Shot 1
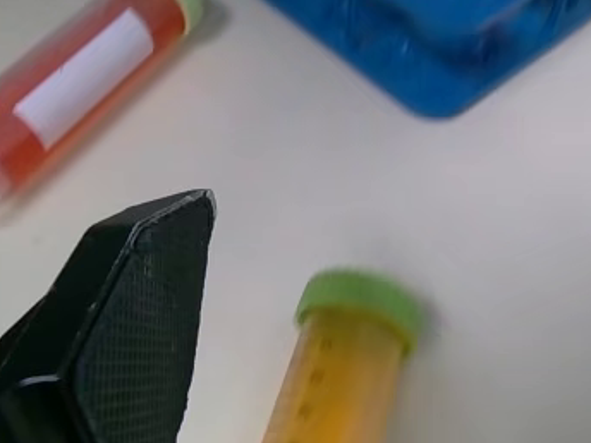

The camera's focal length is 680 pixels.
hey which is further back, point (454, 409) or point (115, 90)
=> Point (115, 90), by depth.
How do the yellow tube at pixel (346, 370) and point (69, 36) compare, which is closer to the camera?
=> Going with the yellow tube at pixel (346, 370).
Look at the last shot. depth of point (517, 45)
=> It's roughly 27.3 cm from the lens.
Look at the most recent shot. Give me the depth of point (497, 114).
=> Roughly 26.3 cm.
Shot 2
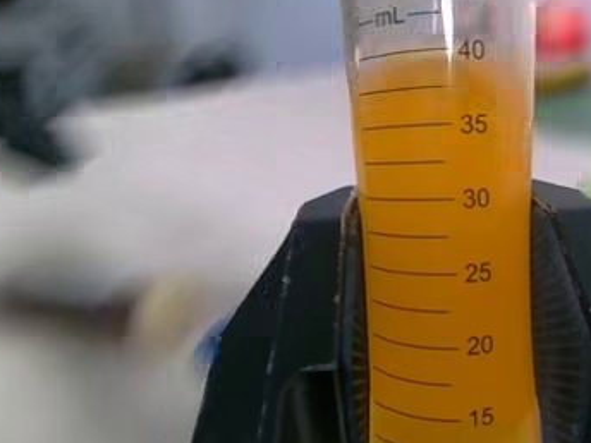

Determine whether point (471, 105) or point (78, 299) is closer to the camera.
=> The closer one is point (471, 105).
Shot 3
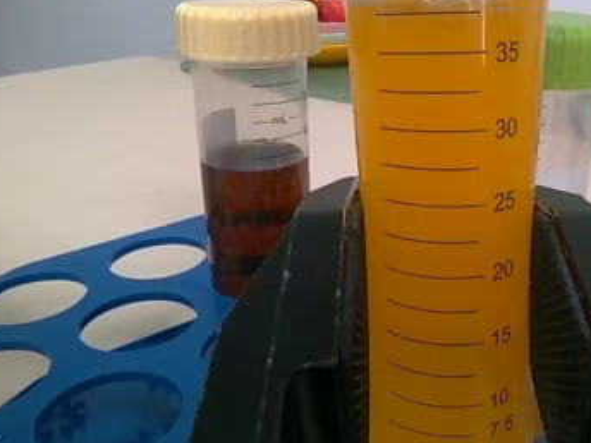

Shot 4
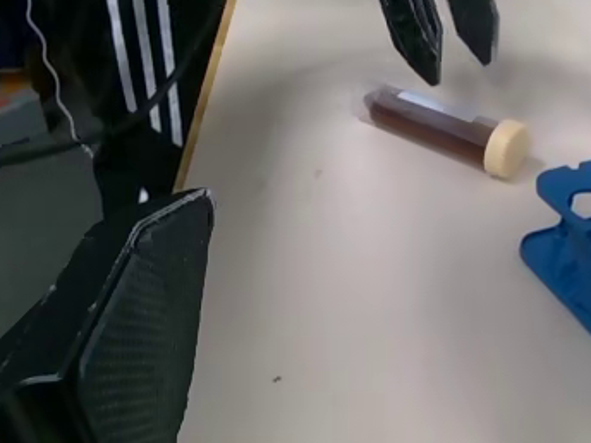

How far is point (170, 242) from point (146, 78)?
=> Just about 79.6 cm.
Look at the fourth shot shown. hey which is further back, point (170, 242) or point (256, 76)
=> Point (256, 76) is the farther one.
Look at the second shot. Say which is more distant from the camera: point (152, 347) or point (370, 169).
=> Point (152, 347) is further.
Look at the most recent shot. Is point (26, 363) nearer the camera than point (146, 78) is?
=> yes
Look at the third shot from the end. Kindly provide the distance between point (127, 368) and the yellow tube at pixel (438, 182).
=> roughly 28.7 cm
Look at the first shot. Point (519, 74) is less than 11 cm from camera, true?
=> no
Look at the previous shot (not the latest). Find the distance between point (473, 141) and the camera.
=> Maybe 8.0 cm.
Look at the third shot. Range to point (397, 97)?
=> Close to 8.2 cm.
